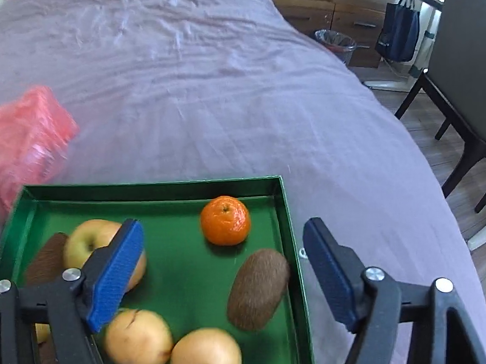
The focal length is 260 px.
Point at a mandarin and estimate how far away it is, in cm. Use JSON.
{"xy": [225, 221], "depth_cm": 21.4}
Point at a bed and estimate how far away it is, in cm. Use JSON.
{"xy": [188, 58], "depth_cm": 47.4}
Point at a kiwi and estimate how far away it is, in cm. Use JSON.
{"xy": [258, 288], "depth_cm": 17.2}
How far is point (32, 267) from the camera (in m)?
0.171
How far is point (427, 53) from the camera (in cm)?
113.0
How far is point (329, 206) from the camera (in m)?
0.249
